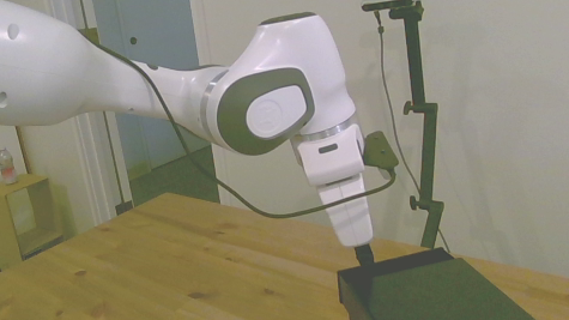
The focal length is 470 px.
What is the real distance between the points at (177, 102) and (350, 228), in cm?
24.8
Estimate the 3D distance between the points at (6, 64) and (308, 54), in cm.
29.1
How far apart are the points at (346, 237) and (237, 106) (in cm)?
18.8
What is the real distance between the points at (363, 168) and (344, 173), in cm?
2.1
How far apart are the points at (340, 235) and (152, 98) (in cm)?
26.4
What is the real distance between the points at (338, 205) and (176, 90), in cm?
23.2
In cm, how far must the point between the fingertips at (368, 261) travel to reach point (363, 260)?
1.4
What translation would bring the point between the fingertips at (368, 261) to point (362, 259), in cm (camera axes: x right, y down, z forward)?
-1.1, -0.6, -1.1
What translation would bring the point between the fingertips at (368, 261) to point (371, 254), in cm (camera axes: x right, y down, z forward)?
0.0, -1.4, -1.6
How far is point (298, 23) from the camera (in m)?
0.501
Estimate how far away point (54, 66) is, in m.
0.394
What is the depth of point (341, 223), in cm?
50.9
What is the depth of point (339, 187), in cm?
50.7
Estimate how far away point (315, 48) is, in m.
0.506
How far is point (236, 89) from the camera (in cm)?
47.5
